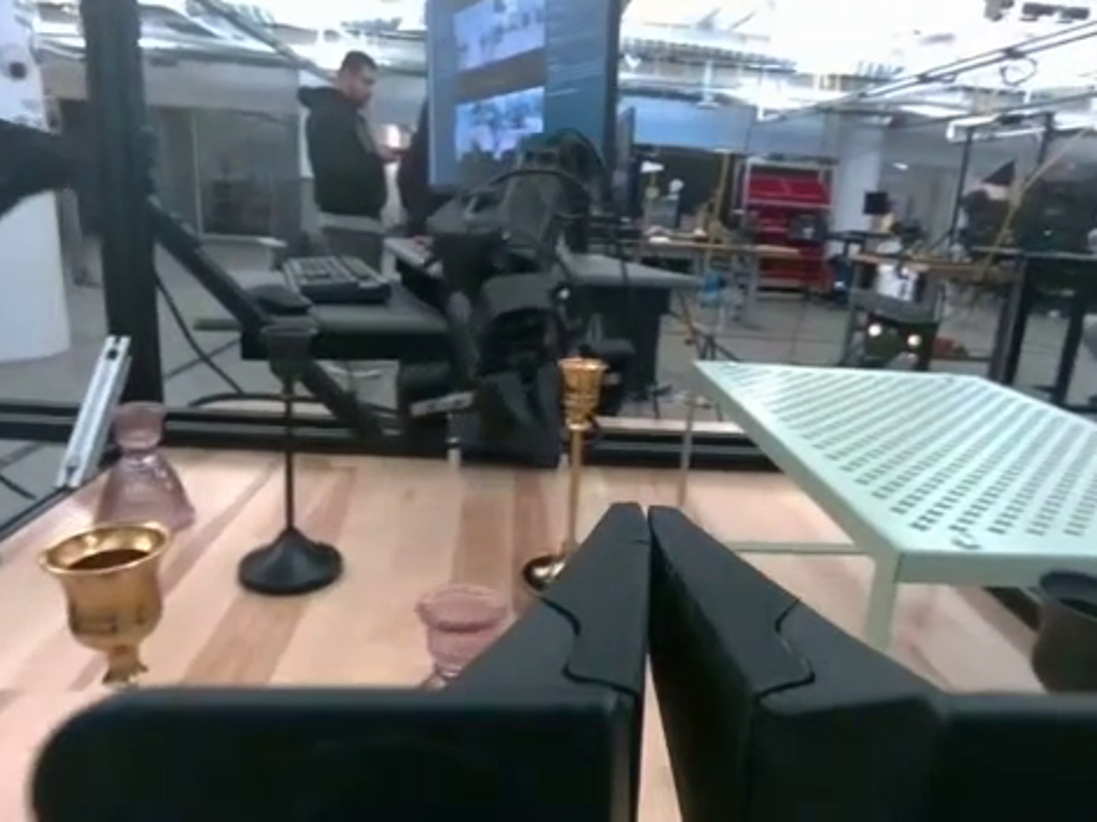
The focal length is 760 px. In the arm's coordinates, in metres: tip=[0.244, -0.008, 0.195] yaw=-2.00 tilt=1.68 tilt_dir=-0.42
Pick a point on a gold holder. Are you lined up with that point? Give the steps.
Gold holder: pixel (98, 562)
Going straight down, the gripper lands: below the image
Gap right in the image ≈ -0.146 m
Gap up in the image ≈ 0.103 m
Image right, in the arm's axes = (cos(yaw), sin(yaw)) = (cos(-2.00), sin(-2.00)) = (-0.416, -0.909)
Image up, in the arm's axes = (-sin(yaw), cos(yaw)) = (0.909, -0.416)
Move = gap right * image right + gap up * image up = -0.146 * (-0.416, -0.909) + 0.103 * (0.909, -0.416) = (0.154, 0.090) m
Goal = tip + move = (0.244, -0.008) + (0.154, 0.090) = (0.398, 0.082) m
Length of the move = sqrt(0.154^2 + 0.090^2) = 0.178 m
Lined up (within 0.02 m)? 0.178 >= 0.02, so no
